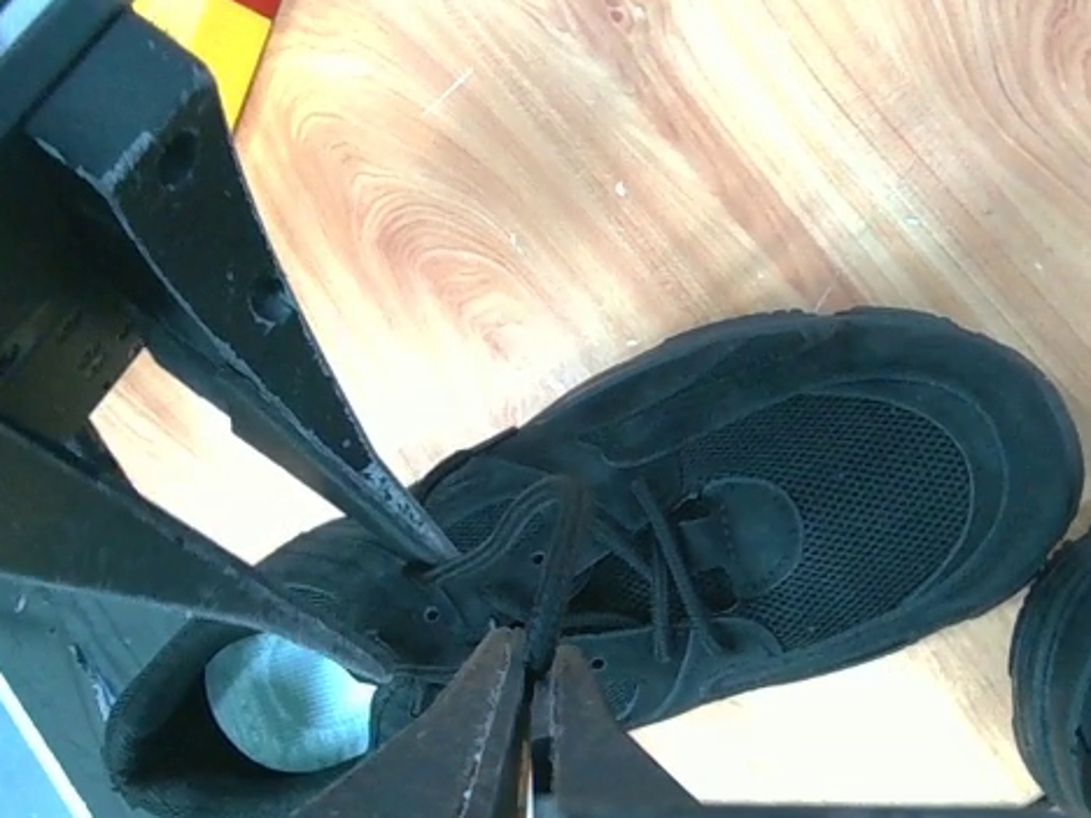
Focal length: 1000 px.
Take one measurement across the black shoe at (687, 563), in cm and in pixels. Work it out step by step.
Actual size ~ 9.5 cm
Opposite edges: (622, 367), (731, 694)
Size in the image = sqrt((731 - 622)**2 + (694 - 367)**2) = 345 px
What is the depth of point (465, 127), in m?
0.330
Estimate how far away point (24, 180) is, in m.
0.123
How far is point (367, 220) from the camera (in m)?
0.352
